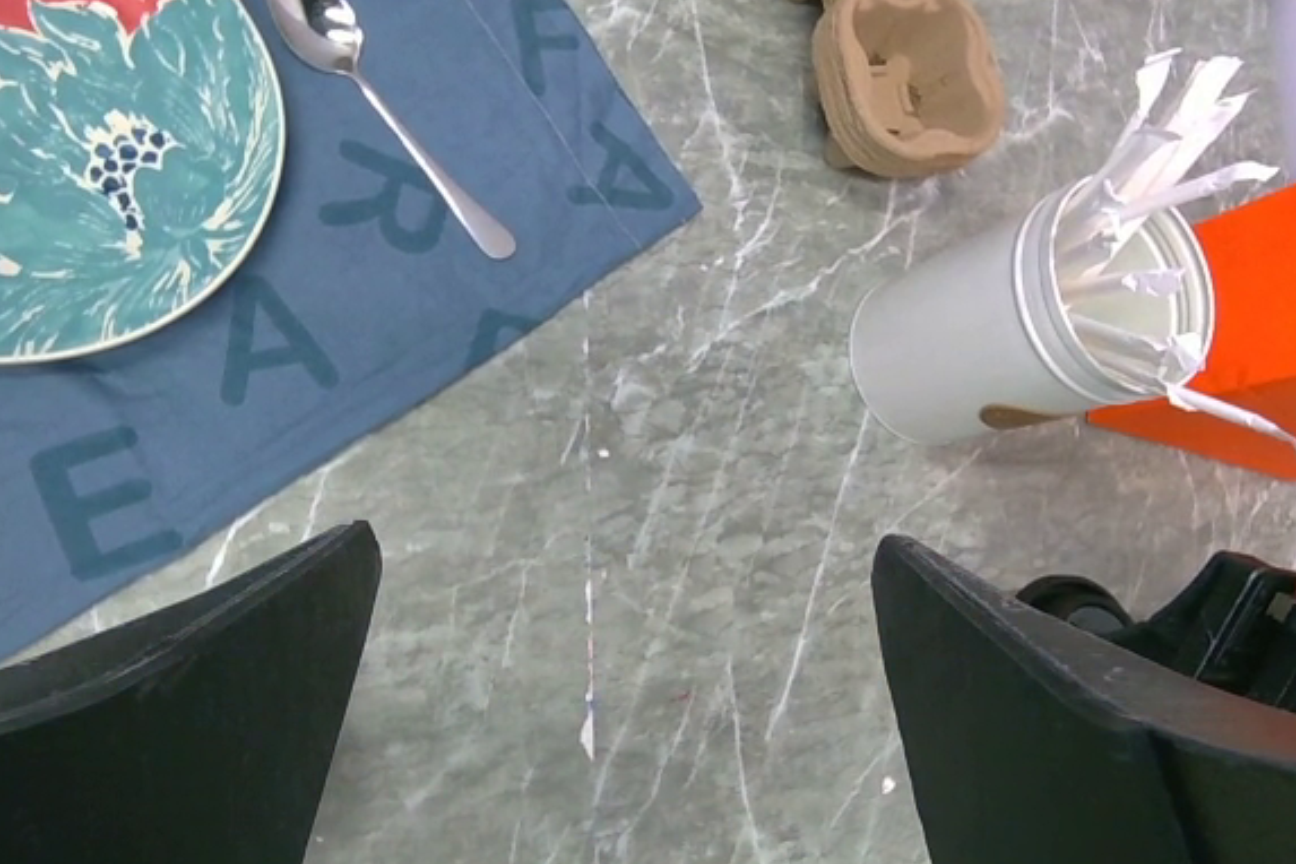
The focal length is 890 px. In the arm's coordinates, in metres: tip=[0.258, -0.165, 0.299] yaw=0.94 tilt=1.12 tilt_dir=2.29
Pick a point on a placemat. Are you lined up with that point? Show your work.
Placemat: at (89, 469)
Where the gripper would land if lowered vertically: (394, 591)
Offset right in the image ~ -0.127 m
Offset up in the image ~ 0.047 m
Image right, in the arm's axes = (cos(yaw), sin(yaw)) = (cos(0.94), sin(0.94)) = (0.590, 0.808)
Image up, in the arm's axes = (-sin(yaw), cos(yaw)) = (-0.808, 0.590)
Move = offset right * image right + offset up * image up = -0.127 * (0.590, 0.808) + 0.047 * (-0.808, 0.590) = (-0.113, -0.075) m
Goal = tip + move = (0.258, -0.165) + (-0.113, -0.075) = (0.145, -0.240) m
Length of the move = sqrt((-0.113)**2 + (-0.075)**2) = 0.136 m
Lined up (within 0.02 m)? 0.136 >= 0.02, so no
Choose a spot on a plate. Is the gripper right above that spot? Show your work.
Plate: at (109, 107)
Where the gripper would land if lowered vertically: (394, 591)
Offset right in the image ~ -0.136 m
Offset up in the image ~ 0.204 m
Image right, in the arm's axes = (cos(yaw), sin(yaw)) = (cos(0.94), sin(0.94)) = (0.590, 0.808)
Image up, in the arm's axes = (-sin(yaw), cos(yaw)) = (-0.808, 0.590)
Move = offset right * image right + offset up * image up = -0.136 * (0.590, 0.808) + 0.204 * (-0.808, 0.590) = (-0.245, 0.010) m
Goal = tip + move = (0.258, -0.165) + (-0.245, 0.010) = (0.013, -0.155) m
Length of the move = sqrt((-0.245)**2 + 0.010**2) = 0.245 m
Lined up (within 0.02 m)? 0.245 >= 0.02, so no
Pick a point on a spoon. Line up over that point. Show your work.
Spoon: at (315, 21)
Where the gripper would land if lowered vertically: (394, 591)
Offset right in the image ~ -0.057 m
Offset up in the image ~ 0.265 m
Image right, in the arm's axes = (cos(yaw), sin(yaw)) = (cos(0.94), sin(0.94)) = (0.590, 0.808)
Image up, in the arm's axes = (-sin(yaw), cos(yaw)) = (-0.808, 0.590)
Move = offset right * image right + offset up * image up = -0.057 * (0.590, 0.808) + 0.265 * (-0.808, 0.590) = (-0.248, 0.110) m
Goal = tip + move = (0.258, -0.165) + (-0.248, 0.110) = (0.010, -0.055) m
Length of the move = sqrt((-0.248)**2 + 0.110**2) = 0.271 m
Lined up already (within 0.02 m)? 0.271 >= 0.02, so no
